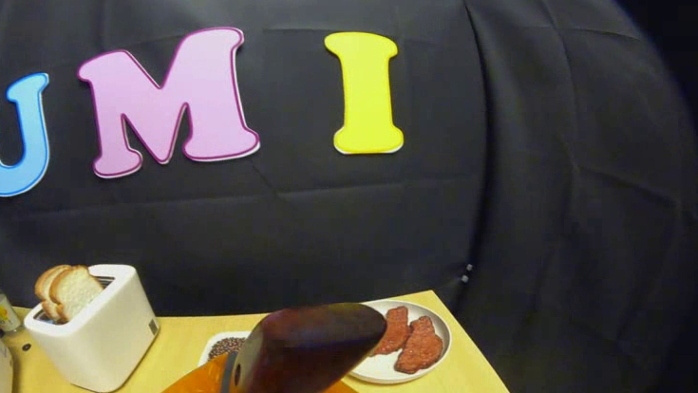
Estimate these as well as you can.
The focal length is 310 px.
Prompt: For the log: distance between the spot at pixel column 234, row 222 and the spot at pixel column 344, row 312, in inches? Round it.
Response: About 22 in

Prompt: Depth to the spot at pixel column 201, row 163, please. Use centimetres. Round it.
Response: About 52 cm

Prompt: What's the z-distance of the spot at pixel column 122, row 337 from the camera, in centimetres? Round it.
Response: About 31 cm

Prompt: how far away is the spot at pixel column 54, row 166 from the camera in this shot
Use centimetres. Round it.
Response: About 41 cm

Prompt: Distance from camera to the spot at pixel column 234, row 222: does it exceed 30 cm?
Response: Yep

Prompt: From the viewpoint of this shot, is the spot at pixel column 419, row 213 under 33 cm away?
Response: Nope

